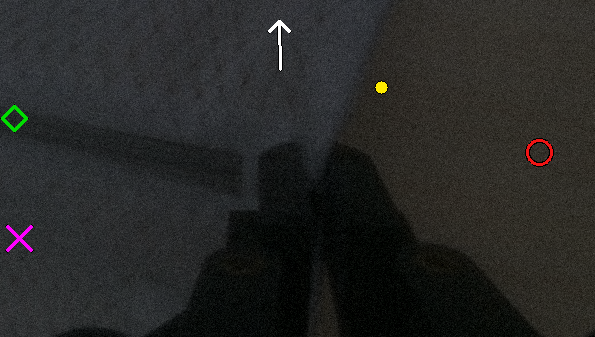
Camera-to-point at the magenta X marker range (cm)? About 15.4 cm
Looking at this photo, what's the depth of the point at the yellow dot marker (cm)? About 16.0 cm
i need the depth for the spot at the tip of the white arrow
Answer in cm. About 13.1 cm
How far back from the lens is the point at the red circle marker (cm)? About 16.0 cm
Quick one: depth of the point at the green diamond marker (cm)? About 13.7 cm
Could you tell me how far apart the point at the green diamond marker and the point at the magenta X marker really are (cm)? About 4.2 cm
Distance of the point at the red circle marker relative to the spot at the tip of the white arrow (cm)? About 9.3 cm
